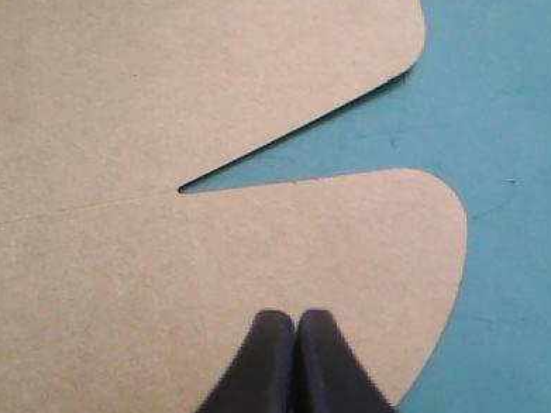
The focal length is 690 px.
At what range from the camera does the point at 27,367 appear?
0.721 feet

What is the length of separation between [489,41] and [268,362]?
0.639ft

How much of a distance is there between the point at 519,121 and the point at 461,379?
0.09 meters

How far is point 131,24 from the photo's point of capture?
248 millimetres

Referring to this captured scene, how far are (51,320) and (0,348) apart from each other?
0.02 meters

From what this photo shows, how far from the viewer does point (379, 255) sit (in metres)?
0.23

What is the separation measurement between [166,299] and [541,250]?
0.13 m

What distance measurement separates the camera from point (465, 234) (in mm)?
237

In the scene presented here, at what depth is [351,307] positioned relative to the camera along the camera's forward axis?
0.23 m

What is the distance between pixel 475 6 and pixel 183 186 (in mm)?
128

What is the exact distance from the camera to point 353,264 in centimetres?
23.3

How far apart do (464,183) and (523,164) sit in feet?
0.07

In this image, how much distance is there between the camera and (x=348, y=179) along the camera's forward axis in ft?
0.79

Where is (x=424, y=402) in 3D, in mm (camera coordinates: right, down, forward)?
(48, 62, 225)

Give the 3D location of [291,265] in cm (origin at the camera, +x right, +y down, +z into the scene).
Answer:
(0.5, 2.0, 23.1)

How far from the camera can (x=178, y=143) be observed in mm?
239

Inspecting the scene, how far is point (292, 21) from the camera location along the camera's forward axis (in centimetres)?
25.2

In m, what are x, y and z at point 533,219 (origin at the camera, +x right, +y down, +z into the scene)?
(0.089, 0.004, 0.240)
